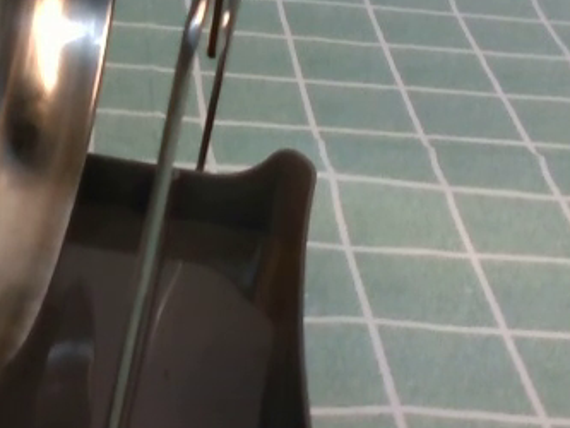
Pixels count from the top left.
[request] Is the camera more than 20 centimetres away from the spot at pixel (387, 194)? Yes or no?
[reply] Yes
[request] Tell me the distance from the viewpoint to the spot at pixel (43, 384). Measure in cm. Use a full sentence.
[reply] Seen from the camera, the spot at pixel (43, 384) lies at a depth of 32.2 centimetres.
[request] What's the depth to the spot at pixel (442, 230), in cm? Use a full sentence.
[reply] From the lens, the spot at pixel (442, 230) is about 43.2 centimetres away.
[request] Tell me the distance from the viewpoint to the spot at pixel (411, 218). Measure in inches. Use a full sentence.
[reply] Relative to the camera, the spot at pixel (411, 218) sits at a depth of 17.1 inches.
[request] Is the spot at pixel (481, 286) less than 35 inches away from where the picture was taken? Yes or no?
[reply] Yes
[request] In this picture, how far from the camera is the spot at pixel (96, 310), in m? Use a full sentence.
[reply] Measured from the camera, the spot at pixel (96, 310) is 0.352 metres away.
